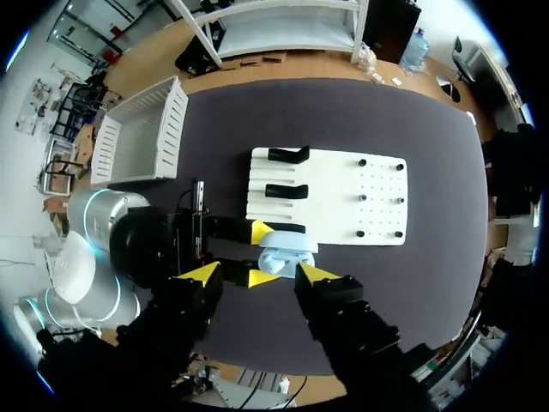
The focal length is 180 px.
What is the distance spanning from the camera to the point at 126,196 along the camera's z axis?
18.3 cm

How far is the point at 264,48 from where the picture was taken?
104.2 centimetres

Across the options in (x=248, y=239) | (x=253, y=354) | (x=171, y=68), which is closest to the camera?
(x=248, y=239)

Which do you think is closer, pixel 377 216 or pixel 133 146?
pixel 377 216

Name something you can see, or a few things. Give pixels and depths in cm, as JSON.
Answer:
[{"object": "case", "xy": [286, 251], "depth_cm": 14.8}]

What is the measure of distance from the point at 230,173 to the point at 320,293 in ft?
0.960

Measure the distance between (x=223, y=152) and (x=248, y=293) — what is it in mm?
277

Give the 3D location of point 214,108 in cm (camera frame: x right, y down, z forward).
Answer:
(-10.9, -20.4, 35.8)

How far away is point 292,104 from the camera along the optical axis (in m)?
0.321

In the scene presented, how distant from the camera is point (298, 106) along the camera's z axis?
318 millimetres

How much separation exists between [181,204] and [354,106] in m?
0.408

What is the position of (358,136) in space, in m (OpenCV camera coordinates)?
(0.176, -0.117, 0.289)

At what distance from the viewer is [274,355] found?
11.31 inches

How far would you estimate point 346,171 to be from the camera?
11.21 inches

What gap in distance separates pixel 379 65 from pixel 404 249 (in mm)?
1537

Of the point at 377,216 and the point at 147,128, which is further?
the point at 147,128

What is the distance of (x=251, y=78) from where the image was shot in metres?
1.153

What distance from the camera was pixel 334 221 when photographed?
11.16 inches
